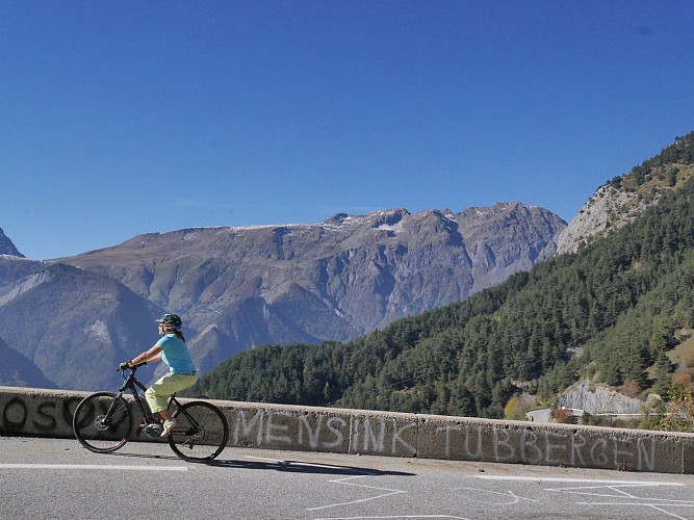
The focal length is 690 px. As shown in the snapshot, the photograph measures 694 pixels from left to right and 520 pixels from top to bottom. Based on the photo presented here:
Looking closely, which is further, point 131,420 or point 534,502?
point 131,420

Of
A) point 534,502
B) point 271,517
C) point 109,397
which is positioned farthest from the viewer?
point 109,397

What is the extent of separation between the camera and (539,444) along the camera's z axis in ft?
37.4

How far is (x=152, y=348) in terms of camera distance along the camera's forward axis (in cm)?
884

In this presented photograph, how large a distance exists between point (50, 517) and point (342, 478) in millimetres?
3786

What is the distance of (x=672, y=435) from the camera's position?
11.9 meters

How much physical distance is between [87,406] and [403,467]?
4556 mm

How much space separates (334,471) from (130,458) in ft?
8.78

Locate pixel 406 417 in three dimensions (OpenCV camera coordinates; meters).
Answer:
(0.95, 2.53, 11.10)

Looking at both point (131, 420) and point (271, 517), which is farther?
point (131, 420)

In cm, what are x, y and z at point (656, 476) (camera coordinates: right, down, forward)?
(498, 350, 1116)

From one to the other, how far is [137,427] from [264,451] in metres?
1.90

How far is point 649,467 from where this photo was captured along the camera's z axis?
38.1 feet

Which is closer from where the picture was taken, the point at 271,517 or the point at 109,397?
the point at 271,517

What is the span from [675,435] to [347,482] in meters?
6.52

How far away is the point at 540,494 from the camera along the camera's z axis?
8781mm

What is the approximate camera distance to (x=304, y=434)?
1082cm

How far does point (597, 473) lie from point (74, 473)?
25.5 feet

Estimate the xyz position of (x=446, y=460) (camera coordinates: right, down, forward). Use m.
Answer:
(1.60, 3.20, 11.06)

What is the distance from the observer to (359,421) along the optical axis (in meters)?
11.0

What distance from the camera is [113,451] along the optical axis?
9.30m

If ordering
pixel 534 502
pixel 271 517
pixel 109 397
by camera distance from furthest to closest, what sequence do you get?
pixel 109 397, pixel 534 502, pixel 271 517

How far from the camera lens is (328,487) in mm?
8203
